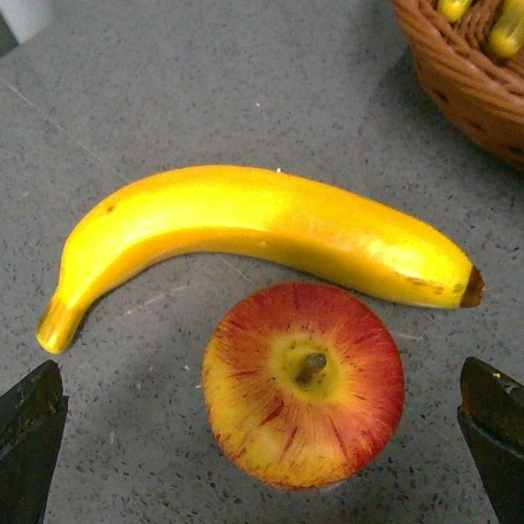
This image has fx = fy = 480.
Is it correct to say that the apple sits nearer to the camera than the yellow banana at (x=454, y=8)?
yes

Which way, right or left, would the yellow banana travel in the picture if someone kicked it straight at the apple?
left

To stretch a string straight from the camera to one object, which needs the shorter string, the yellow banana or the apple?
the apple

To slide the yellow banana away from the apple, which way do I push it, left or right, from the camera's view?
right

